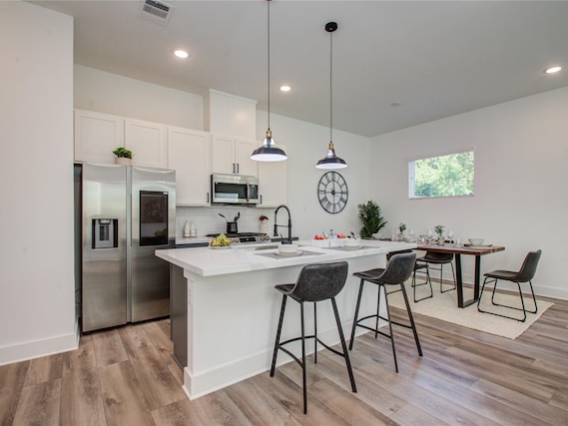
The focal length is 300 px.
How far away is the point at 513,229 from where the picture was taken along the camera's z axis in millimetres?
4759

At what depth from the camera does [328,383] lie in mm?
2154

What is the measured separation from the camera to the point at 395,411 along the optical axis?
1.86 metres

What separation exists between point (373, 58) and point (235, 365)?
11.3ft

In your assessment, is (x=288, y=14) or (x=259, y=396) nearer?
(x=259, y=396)

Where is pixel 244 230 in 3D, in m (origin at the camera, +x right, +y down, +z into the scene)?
(-0.65, 0.29, 4.82)

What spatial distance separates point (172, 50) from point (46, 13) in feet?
3.55

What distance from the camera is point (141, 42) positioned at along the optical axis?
9.97 ft

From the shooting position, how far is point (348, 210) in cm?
655

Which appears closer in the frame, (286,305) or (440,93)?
(286,305)

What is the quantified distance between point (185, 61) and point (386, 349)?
374cm

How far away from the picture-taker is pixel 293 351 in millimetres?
2512

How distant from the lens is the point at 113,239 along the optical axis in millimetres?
3046

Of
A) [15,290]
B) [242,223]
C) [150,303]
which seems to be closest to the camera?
[15,290]

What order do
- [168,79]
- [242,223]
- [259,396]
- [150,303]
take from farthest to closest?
1. [242,223]
2. [168,79]
3. [150,303]
4. [259,396]

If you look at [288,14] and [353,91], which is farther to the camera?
[353,91]

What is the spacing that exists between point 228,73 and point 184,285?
2.76 metres

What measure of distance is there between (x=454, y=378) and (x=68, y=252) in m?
3.33

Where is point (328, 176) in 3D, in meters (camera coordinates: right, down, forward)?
(0.92, -0.76, 6.15)

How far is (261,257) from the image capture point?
2104 millimetres

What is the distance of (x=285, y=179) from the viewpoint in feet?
16.3

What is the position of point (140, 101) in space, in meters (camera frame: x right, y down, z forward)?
(-1.94, -1.51, 3.95)

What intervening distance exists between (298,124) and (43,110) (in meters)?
4.04
